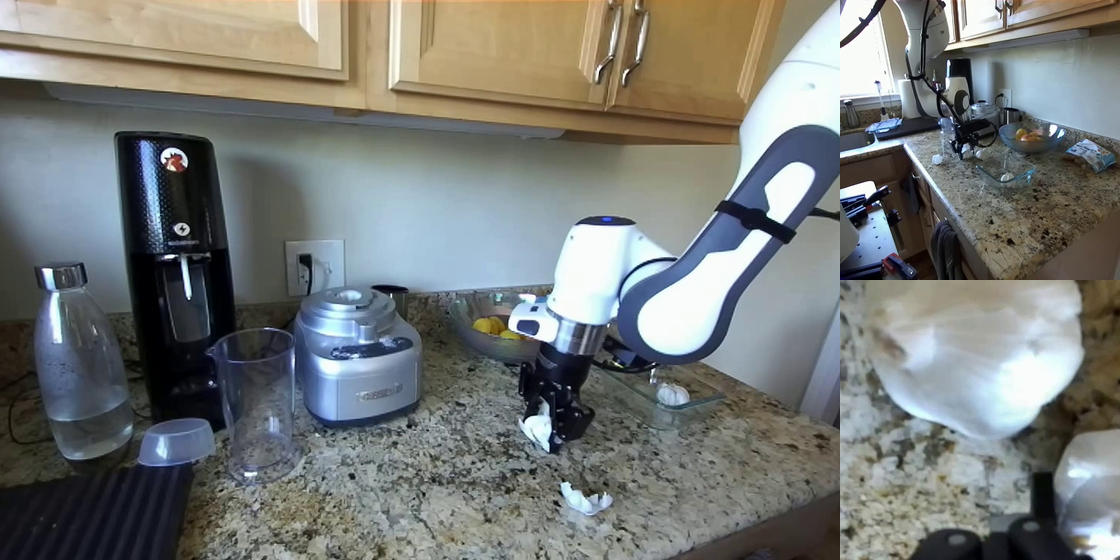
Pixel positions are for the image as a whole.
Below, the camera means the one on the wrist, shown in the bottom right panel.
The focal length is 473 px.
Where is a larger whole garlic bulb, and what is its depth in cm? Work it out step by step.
Position in the image: (975, 333)
Endpoints: (868, 335), (1081, 335)
Size in the image = 1081 - 868 = 213 px
Actual size ≈ 5.3 cm
Distance = focal length * actual size / size in the image = 473 * 5.3 / 213 = 11.8 cm
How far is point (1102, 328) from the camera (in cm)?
14.9
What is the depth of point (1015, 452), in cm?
16.9
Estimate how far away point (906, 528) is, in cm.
18.6
